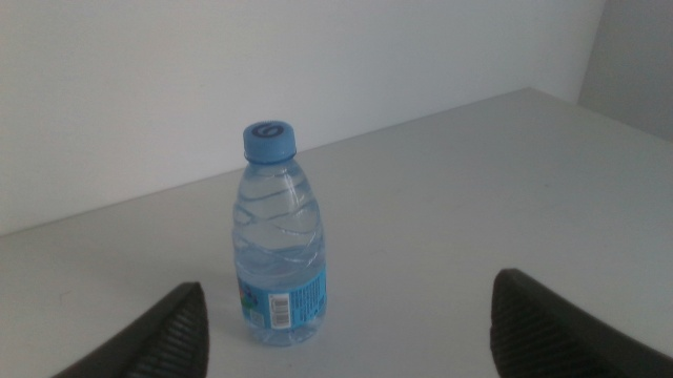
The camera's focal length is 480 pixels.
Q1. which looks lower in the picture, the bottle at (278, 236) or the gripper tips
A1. the gripper tips

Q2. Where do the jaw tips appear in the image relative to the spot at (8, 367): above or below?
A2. above

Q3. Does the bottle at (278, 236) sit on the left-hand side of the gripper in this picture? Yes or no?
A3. yes

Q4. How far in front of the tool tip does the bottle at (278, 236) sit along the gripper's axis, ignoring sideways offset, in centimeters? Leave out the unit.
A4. 18.7

